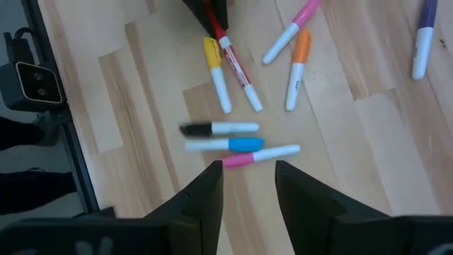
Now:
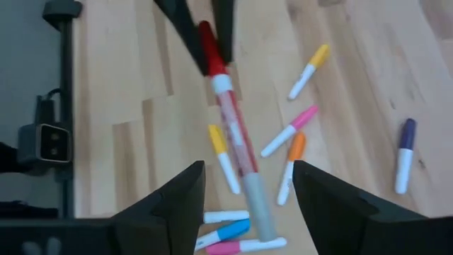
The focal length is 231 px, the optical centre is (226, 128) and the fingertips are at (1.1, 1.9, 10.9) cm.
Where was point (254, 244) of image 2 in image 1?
[265, 153]
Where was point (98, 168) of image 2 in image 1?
[94, 106]
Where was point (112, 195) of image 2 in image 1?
[115, 129]
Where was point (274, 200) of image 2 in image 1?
[284, 105]
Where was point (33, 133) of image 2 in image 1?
[13, 73]
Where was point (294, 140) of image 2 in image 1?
[297, 40]
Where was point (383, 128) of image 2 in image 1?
[399, 9]
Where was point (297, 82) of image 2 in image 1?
out of view
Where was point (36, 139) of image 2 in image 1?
[18, 79]
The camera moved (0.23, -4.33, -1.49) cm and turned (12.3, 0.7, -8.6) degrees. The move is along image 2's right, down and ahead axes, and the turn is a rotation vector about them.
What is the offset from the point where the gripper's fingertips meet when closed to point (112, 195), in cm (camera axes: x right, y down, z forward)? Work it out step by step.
Match in image 1: (115, 129)
Lens distortion: small
Corrected for the turn = (115, 129) rotated by (-12.3, -0.7, 8.6) degrees = (107, 162)
Parallax in y = 162 - 195 = -33 px
Pixels from centre = 162 - 128 = 34 px
Depth = (focal length * move down - pixels from centre * move ahead) / parallax = (231 * (-4.33) - 34 * (-1.49)) / (-33) = (-1000.23 - (-50.66)) / (-33) = -949.57 / (-33) = 28.8 cm
Right of the camera: about -14.5 cm
Down from the camera: about 8.3 cm
From the fingertips = (right, down, depth) - fingertips = (-14.5, 8.3, 28.8) - (1.1, 1.9, 10.9) = (-15.6, 6.4, 17.9) cm
Between the fingers? no
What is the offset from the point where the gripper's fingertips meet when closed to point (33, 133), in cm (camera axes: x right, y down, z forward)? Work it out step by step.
Match in image 1: (13, 73)
Lens distortion: small
Corrected for the turn = (13, 73) rotated by (-12.3, -0.7, 8.6) degrees = (23, 93)
Parallax in y = 93 - 133 = -40 px
Pixels from centre = 93 - 128 = -35 px
Depth = (focal length * move down - pixels from centre * move ahead) / parallax = (231 * (-4.33) - (-35) * (-1.49)) / (-40) = (-1000.23 - 52.15) / (-40) = -1052.38 / (-40) = 26.3 cm
Right of the camera: about -22.4 cm
Down from the camera: about 0.5 cm
From the fingertips = (right, down, depth) - fingertips = (-22.4, 0.5, 26.3) - (1.1, 1.9, 10.9) = (-23.5, -1.4, 15.4) cm
Between the fingers? no
